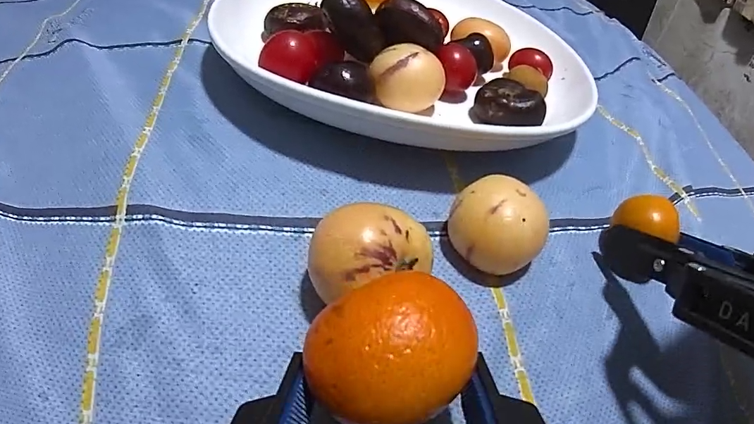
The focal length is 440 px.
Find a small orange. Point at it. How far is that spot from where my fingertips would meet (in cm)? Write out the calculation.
Where the fingertips would meet: at (385, 371), depth ≈ 13.1 cm
Small orange: at (390, 352), depth ≈ 9.3 cm
Ahead = object depth - fingertip depth = 9.3 - 13.1 = -3.8 cm
Right of the fingertips ≈ 0.1 cm
Down from the fingertips ≈ -1.4 cm
Straight-line distance = sqrt(ahead^2 + right^2 + down^2) = sqrt((-3.8)^2 + 0.1^2 + (-1.4)^2) = 4.1 cm
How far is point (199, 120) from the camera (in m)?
0.204
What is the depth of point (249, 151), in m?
0.196
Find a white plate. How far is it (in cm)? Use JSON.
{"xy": [237, 15], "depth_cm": 23.7}
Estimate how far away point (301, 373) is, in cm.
10.6
